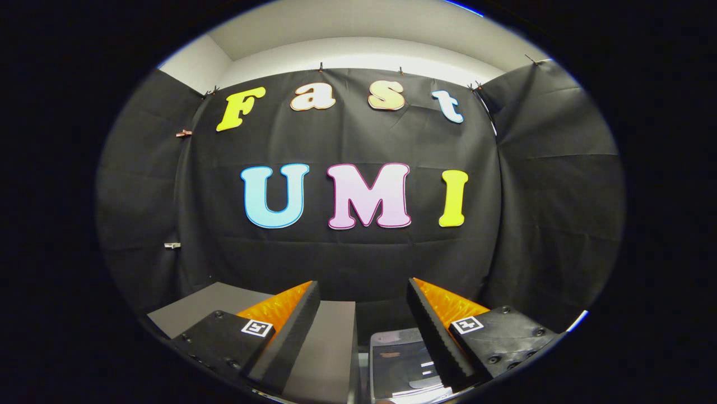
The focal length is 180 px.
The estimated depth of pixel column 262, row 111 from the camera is 0.757m.
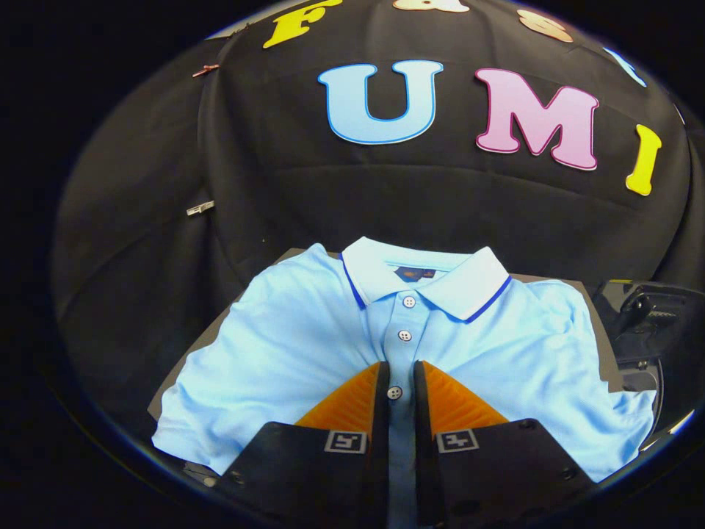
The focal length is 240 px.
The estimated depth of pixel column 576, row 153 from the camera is 0.385m.
